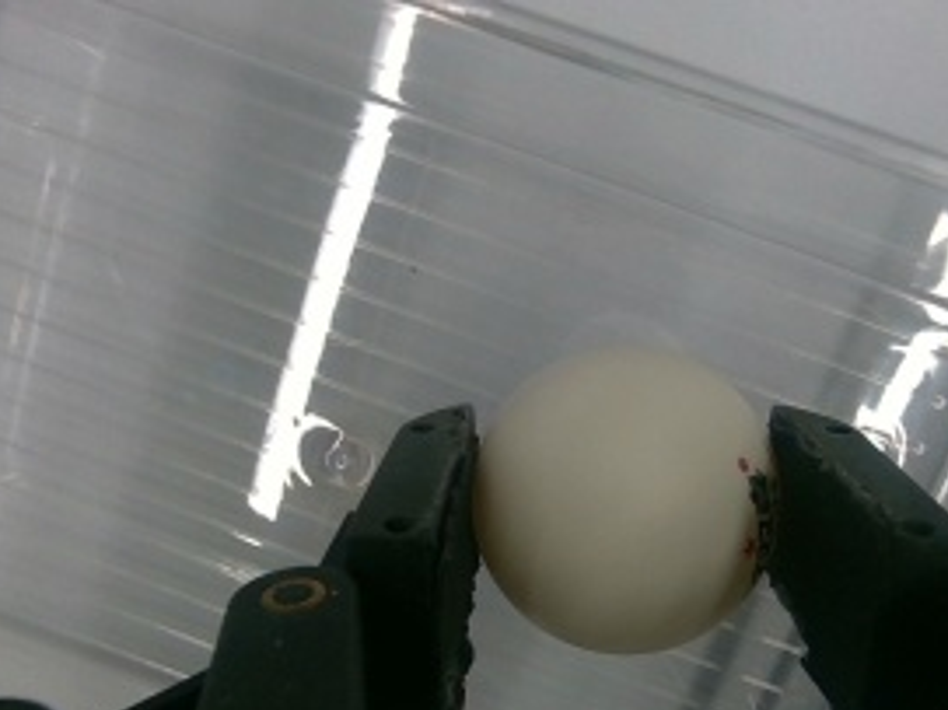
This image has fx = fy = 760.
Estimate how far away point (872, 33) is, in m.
0.152
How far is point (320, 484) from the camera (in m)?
0.180
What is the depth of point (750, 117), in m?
0.157
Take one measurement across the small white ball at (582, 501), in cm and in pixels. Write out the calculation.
Real size ~ 3.3 cm
Edges: (477, 501), (774, 501)
Apparent size = 774 - 477 = 297 px
